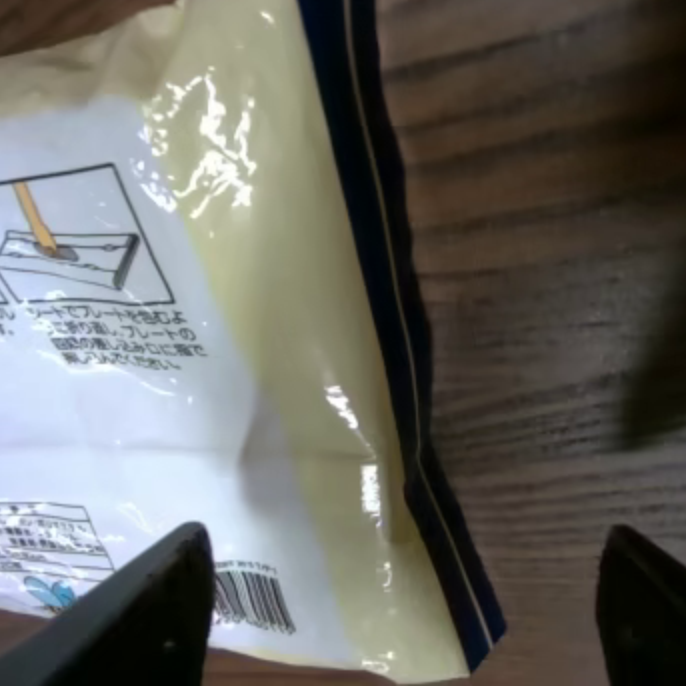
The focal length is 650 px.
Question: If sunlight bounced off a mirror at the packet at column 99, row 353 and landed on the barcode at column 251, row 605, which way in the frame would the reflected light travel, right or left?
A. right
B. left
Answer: A

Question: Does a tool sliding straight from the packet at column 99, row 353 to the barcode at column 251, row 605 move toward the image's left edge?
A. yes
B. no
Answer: B

